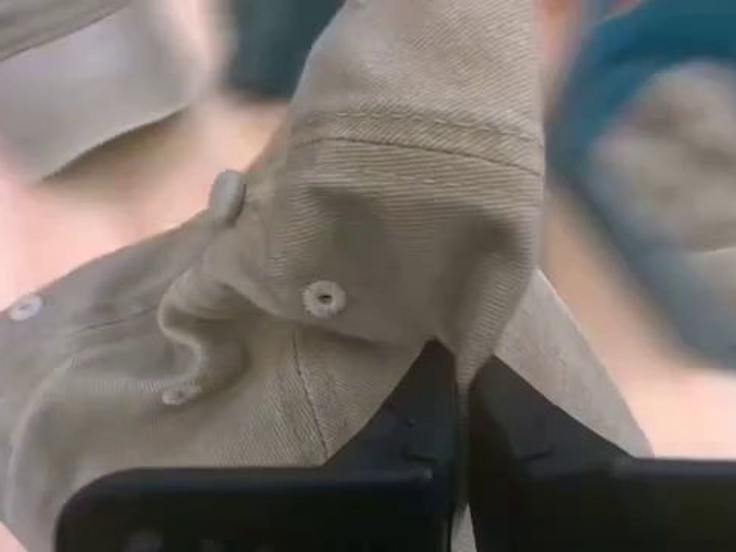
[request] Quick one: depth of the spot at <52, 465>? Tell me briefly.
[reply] Its depth is about 13.9cm.
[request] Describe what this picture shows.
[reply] A black gripper is pinching the fabric of a tan baseball cap, with other blurry hat-like items in tan, dark teal and blue on a pinkish surface behind it.
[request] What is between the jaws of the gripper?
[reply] A fold of the tan cap's fabric is between the gripper's jaws.
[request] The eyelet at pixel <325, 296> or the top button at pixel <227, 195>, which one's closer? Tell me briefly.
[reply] The eyelet, by the look of it.
